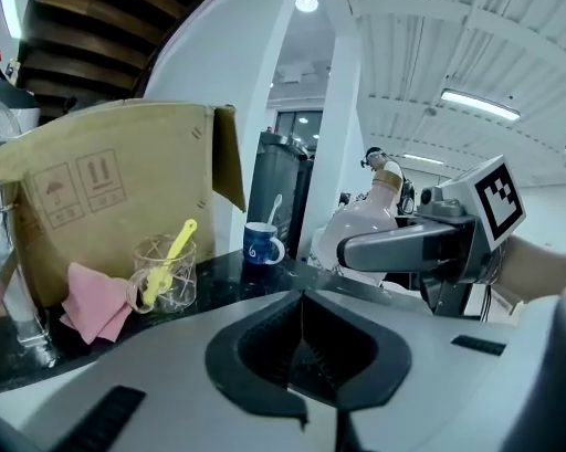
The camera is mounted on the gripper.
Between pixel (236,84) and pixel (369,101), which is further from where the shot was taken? Pixel (369,101) is more distant.
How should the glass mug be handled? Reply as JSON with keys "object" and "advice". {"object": "glass mug", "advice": "Grip it gently by the handle or sides, keep it upright, and mind the yellow utensil so it doesn't tip or fall."}
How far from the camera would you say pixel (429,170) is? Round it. The camera is 3.07 m from pixel (429,170).
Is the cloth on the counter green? No, the cloth is pink.
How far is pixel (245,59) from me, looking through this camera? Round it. Close to 0.56 m.
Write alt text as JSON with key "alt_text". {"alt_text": "Wide-angle view past a black gripper of a dark counter with a cardboard box, a pink cloth, a glass mug and a blue mug, with a robot arm bearing a black-and-white marker at right."}
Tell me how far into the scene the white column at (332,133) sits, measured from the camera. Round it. The camera is 1.21 m from the white column at (332,133).
